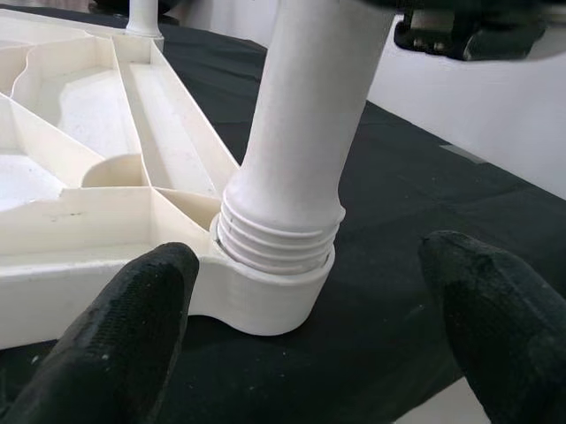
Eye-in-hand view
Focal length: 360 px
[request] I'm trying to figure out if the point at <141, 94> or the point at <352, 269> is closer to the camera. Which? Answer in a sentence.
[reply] Out of the point at <141, 94> and the point at <352, 269>, closest to the camera is the point at <352, 269>.
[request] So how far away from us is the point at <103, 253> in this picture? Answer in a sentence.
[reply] The point at <103, 253> sits 7.2 in from the camera.
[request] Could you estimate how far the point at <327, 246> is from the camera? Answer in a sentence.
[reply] The scene depth at the point at <327, 246> is 6.4 in.
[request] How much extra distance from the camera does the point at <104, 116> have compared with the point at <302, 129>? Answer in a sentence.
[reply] Along the optical axis, the point at <104, 116> is offset behind the point at <302, 129> by 8.1 in.
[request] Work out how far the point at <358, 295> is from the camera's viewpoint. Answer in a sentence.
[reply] In camera coordinates, the point at <358, 295> has a depth of 8.6 in.
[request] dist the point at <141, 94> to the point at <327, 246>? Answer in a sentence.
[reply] A straight line from the point at <141, 94> to the point at <327, 246> would be 13.3 in long.
